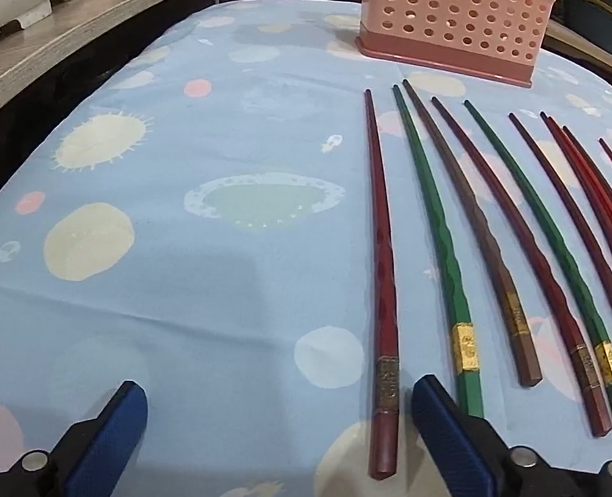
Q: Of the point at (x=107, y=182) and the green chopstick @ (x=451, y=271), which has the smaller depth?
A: The green chopstick @ (x=451, y=271) sits closer.
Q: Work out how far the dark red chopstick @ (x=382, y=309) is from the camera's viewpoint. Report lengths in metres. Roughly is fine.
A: Its depth is about 0.13m.
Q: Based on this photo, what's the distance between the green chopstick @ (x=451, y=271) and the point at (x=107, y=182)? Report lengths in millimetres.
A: Just about 174mm.
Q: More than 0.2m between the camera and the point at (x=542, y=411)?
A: no
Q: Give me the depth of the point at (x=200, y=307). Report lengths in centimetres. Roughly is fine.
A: It's about 13cm away.
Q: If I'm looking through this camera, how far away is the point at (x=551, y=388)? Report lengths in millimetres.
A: 117mm.
